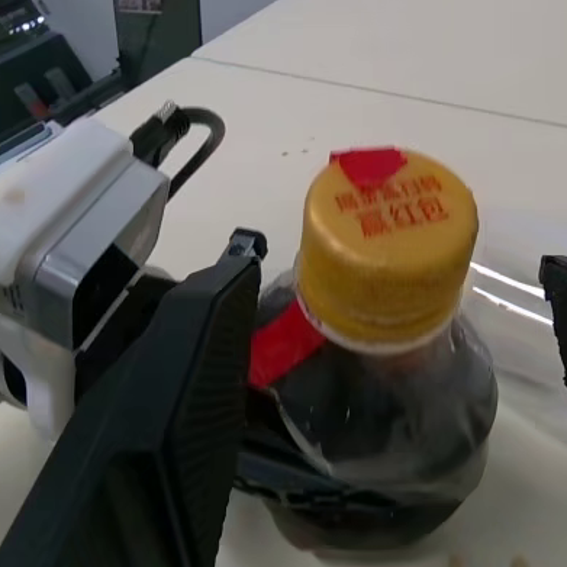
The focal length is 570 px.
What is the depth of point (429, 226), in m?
0.092
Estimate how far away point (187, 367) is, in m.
0.066
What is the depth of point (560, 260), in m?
0.098
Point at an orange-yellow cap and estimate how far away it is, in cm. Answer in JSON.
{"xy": [389, 231], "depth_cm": 9.1}
